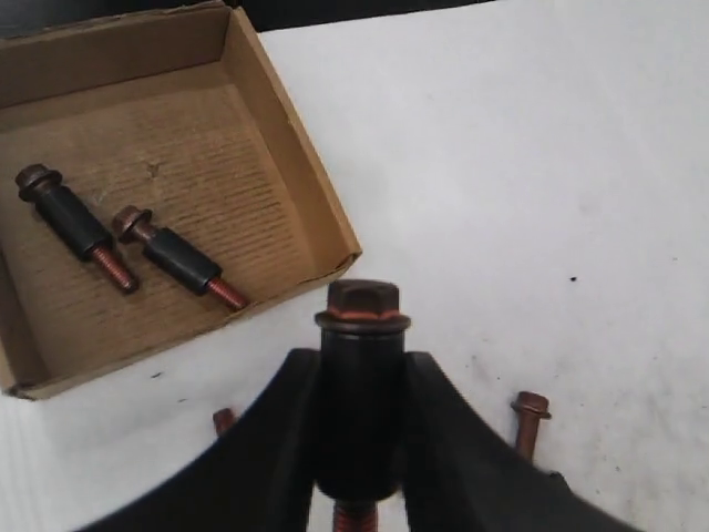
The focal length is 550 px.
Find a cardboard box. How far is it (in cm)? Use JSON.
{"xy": [161, 111], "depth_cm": 29.0}
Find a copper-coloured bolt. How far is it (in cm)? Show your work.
Pixel: (168, 249)
Edges: (171, 274), (191, 246)
Apparent size = √((191 − 171)² + (274 − 246)²) = 34 px
True size ≈ 1.5 cm
Depth = focal length × true size / apparent size = 550 × 1.5 / 34 = 24.3 cm
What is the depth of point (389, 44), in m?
0.34
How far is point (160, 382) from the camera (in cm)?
24.6
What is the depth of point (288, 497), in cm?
7.2
